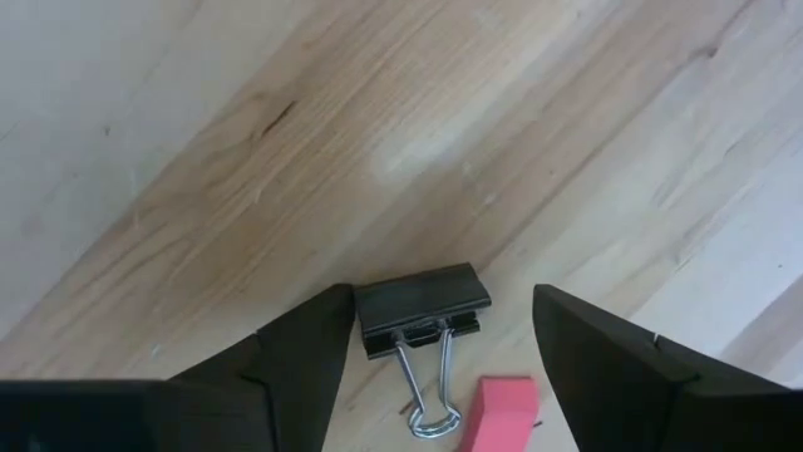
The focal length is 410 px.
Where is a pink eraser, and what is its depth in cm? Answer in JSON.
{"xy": [503, 414], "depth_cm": 10.7}
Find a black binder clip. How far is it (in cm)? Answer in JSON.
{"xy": [417, 308], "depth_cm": 9.0}
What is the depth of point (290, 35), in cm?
7.6
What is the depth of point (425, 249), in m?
0.09
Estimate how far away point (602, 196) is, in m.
0.10
